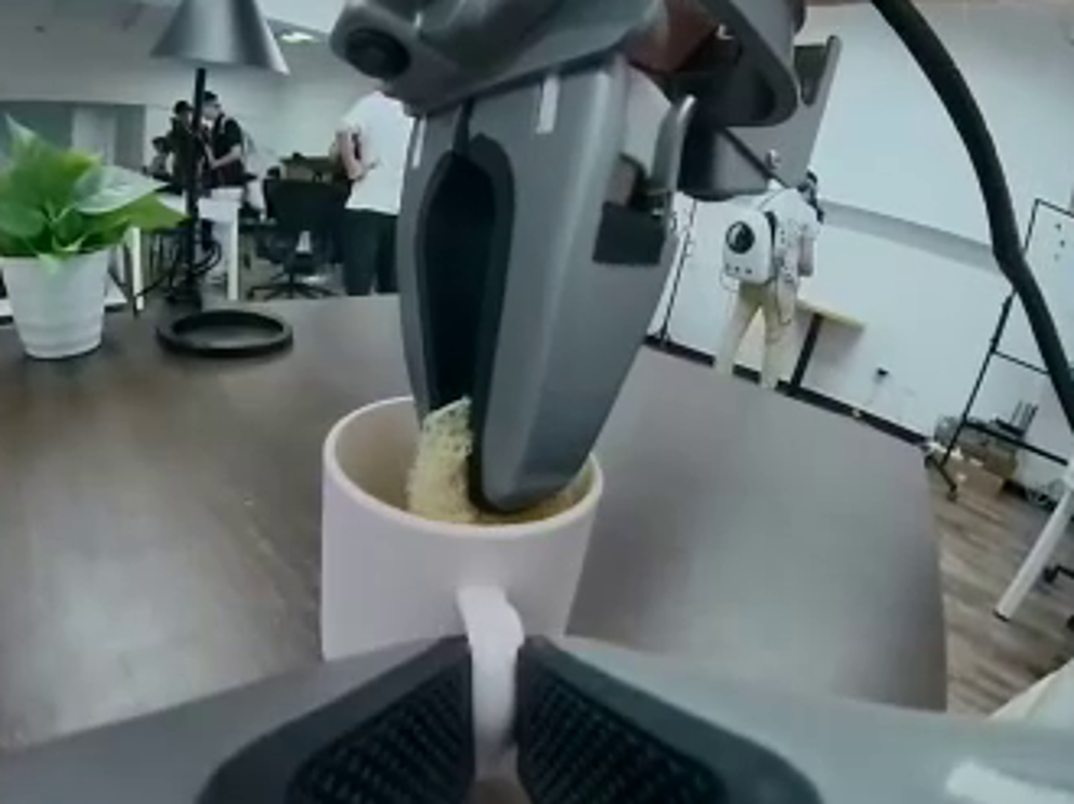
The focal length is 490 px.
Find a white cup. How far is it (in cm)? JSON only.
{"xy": [401, 577], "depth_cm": 11.8}
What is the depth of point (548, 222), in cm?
9.2
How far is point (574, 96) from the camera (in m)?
0.08
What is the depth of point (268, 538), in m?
0.22
